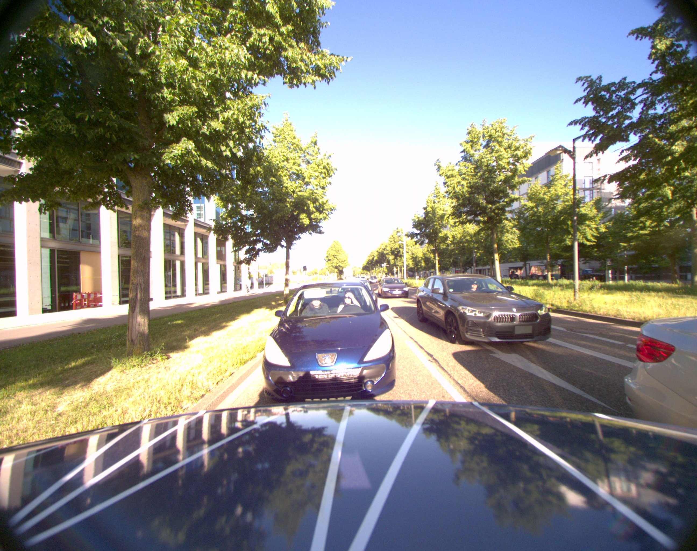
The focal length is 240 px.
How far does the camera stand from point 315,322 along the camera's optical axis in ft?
15.3

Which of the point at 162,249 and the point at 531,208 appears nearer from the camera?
the point at 162,249

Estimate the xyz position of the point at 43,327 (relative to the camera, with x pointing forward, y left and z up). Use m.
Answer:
(9.16, 11.48, -1.83)

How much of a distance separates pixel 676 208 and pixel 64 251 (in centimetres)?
3621

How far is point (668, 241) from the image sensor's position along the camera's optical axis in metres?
21.8

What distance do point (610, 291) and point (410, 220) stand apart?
1541 cm

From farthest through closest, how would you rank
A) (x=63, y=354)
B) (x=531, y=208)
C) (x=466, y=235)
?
(x=466, y=235), (x=531, y=208), (x=63, y=354)

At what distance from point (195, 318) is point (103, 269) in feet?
31.7

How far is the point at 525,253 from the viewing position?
143ft

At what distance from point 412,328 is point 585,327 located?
4969 millimetres

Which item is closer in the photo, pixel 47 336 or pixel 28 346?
pixel 28 346

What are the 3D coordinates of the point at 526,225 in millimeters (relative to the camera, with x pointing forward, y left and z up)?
(25455, -18373, 5435)

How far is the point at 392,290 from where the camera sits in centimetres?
1599

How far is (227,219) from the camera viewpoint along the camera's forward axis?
12.8 metres

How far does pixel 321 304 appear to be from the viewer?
4387 millimetres

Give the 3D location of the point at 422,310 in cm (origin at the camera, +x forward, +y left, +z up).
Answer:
(748, -222, -99)

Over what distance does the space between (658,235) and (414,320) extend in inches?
1314

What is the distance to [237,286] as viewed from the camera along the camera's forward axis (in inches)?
1393

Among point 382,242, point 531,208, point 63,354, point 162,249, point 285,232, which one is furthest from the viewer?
point 382,242

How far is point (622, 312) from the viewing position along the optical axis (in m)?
7.47

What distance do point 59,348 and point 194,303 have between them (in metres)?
11.9

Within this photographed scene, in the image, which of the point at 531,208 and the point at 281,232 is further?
the point at 531,208

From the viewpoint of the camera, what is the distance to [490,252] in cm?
3388
